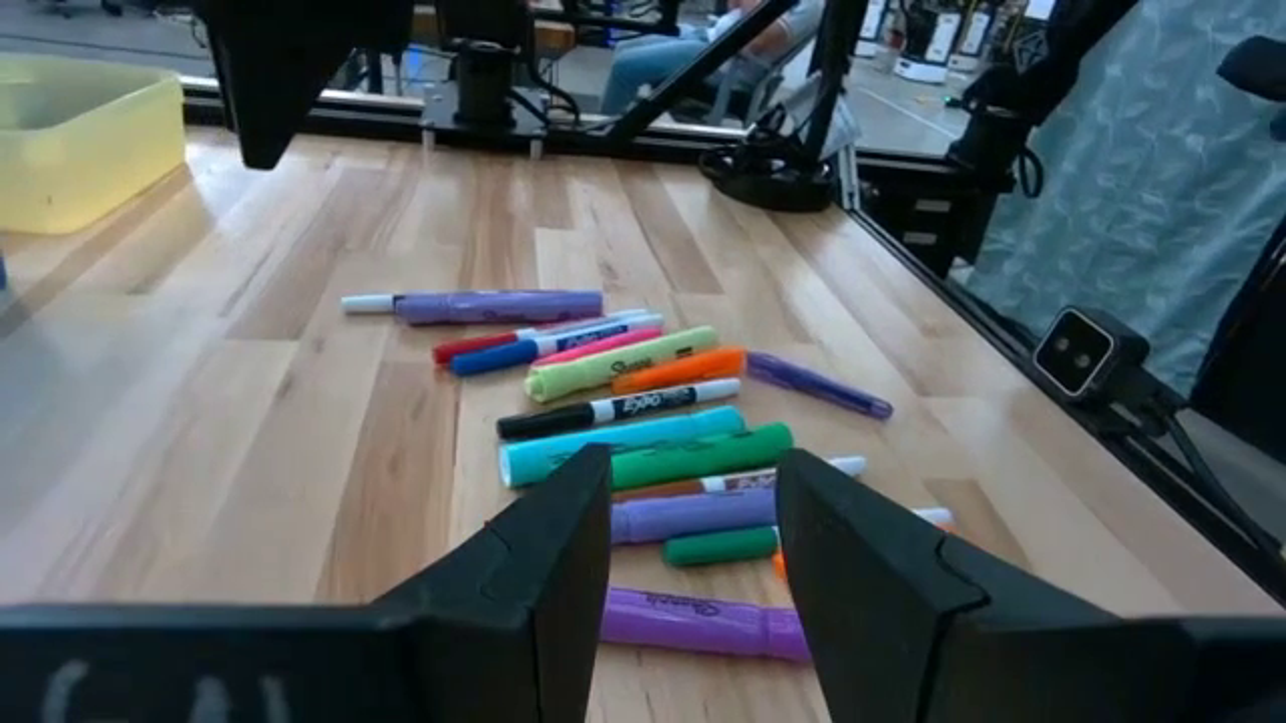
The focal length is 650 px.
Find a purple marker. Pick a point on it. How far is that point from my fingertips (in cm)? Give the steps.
Where the fingertips would meet: at (707, 482), depth ≈ 11.0 cm
Purple marker: at (650, 619), depth ≈ 23.0 cm
Forward = object depth − fingertip depth = 23.0 − 11.0 = 12.0 cm
Right of the fingertips ≈ -0.9 cm
Down from the fingertips ≈ 7.0 cm
Straight-line distance = √(forward² + right² + down²) = √(12.0² + (-0.9)² + 7.0²) = 13.9 cm
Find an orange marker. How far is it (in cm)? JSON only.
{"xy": [720, 362], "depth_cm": 38.4}
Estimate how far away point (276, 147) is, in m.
0.273
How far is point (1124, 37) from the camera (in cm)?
241.6
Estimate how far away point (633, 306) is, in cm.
44.8
